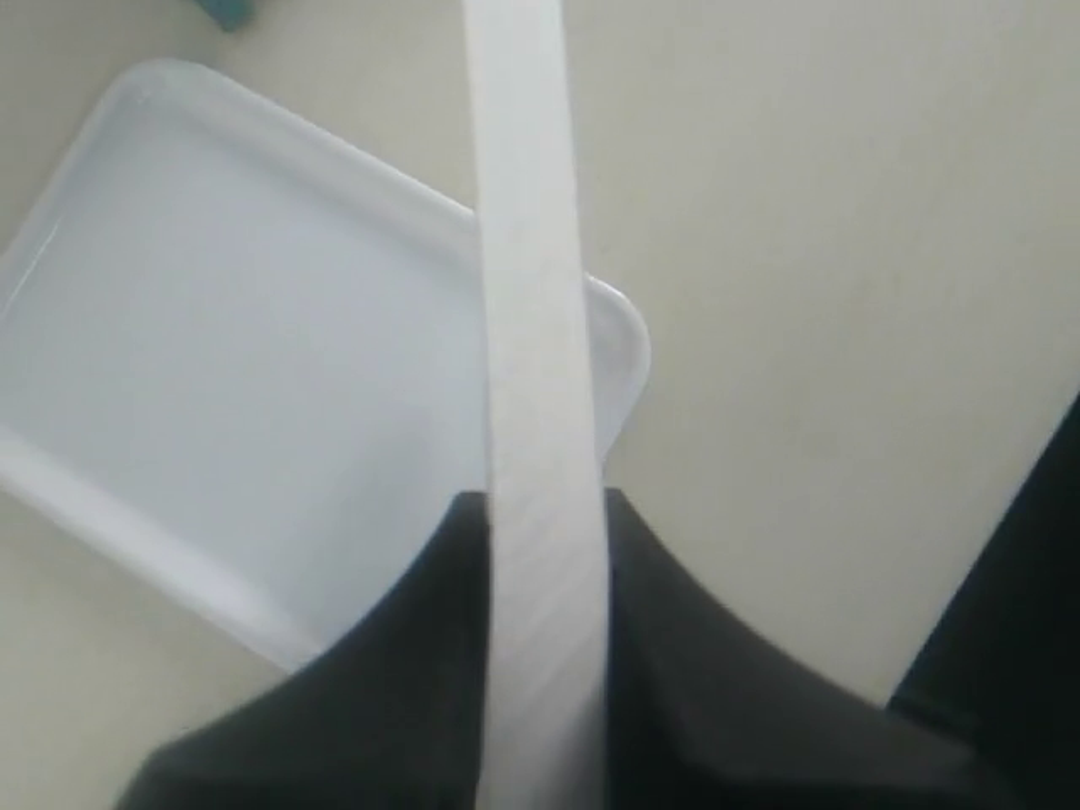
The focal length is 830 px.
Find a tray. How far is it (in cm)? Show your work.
Location: (255, 373)
Opposite edges: (123, 563), (375, 159)
Span in pixels = sqrt((375 - 123)^2 + (563 - 159)^2) = 476 px
Actual span: about 20.2 cm
Distance = focal length * actual span / span in pixels = 830 * 20.2 / 476 = 35.2 cm
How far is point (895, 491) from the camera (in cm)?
33.1
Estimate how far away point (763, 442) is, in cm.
33.7
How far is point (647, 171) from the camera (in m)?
0.35
